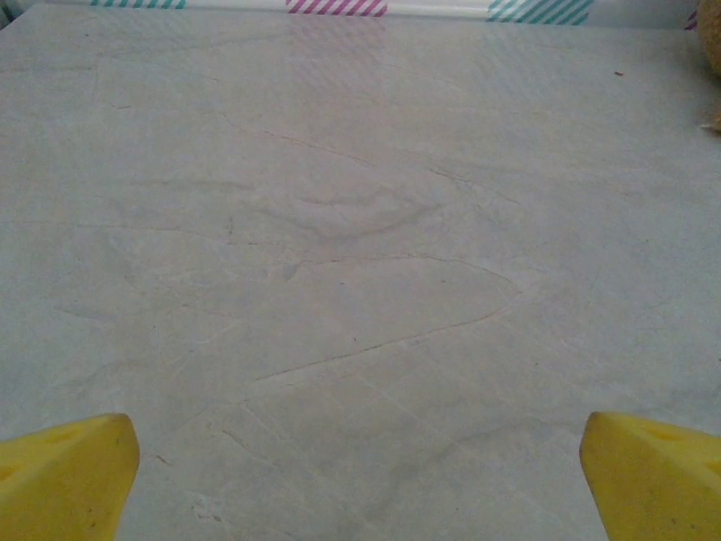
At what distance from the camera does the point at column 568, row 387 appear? About 166 millimetres from the camera.
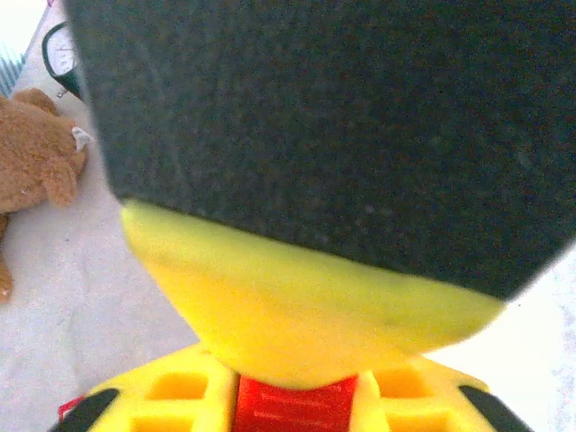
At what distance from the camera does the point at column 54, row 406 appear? About 330 millimetres from the camera.
